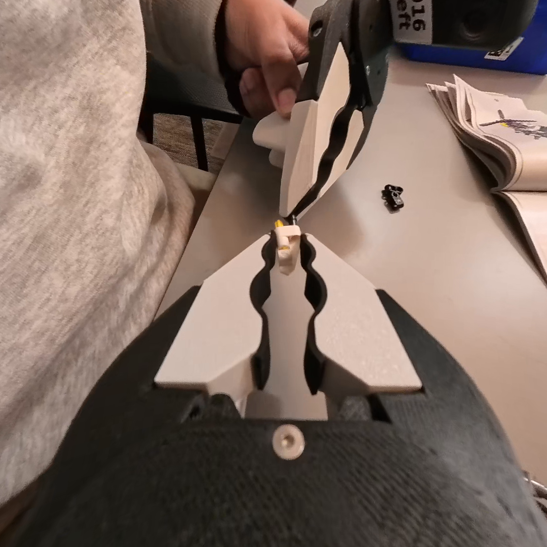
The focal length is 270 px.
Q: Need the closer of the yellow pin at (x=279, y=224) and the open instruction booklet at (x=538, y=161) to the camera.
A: yellow pin
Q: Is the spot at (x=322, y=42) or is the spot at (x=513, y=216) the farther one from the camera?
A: spot at (x=513, y=216)
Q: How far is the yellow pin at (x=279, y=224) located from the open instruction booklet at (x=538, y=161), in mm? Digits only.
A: 268
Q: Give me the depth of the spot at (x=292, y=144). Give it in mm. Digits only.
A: 148
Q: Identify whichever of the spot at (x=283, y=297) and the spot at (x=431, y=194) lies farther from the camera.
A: spot at (x=431, y=194)
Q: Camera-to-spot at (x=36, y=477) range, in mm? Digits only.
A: 144
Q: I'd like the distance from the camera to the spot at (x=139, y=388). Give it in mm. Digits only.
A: 66
